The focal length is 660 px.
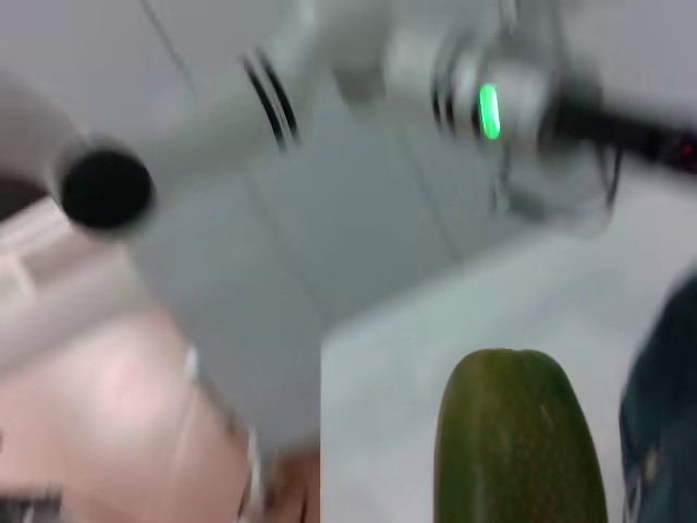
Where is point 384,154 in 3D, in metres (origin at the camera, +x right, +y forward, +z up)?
(0.059, 1.324, 0.221)

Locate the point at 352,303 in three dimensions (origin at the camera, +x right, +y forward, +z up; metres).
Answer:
(-0.008, 1.500, -0.090)

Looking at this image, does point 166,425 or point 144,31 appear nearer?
point 144,31

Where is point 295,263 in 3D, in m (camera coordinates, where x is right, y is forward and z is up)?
(-0.132, 1.450, 0.002)

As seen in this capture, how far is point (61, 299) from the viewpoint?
4066 millimetres

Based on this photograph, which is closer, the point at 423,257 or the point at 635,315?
the point at 635,315

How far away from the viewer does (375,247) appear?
1422 mm

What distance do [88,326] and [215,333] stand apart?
230.9 centimetres

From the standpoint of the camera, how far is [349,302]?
149.9 centimetres

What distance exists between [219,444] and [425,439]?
1639 millimetres

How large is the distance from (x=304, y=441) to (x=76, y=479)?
101.6 cm

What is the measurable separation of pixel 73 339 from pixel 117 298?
32.0 centimetres

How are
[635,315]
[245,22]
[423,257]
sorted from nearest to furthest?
[635,315] < [245,22] < [423,257]

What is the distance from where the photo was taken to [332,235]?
1.410 meters

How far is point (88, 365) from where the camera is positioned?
3.104 metres

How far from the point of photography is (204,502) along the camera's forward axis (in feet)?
6.166

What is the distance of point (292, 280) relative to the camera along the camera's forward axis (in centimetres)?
147.4

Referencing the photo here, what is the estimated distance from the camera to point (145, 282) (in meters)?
1.482

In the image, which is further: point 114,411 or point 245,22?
point 114,411

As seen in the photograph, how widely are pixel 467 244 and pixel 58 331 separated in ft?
9.634

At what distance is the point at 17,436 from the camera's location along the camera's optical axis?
9.100 ft

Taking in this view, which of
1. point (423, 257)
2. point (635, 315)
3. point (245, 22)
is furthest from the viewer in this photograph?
point (423, 257)

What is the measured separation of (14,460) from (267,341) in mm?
1623
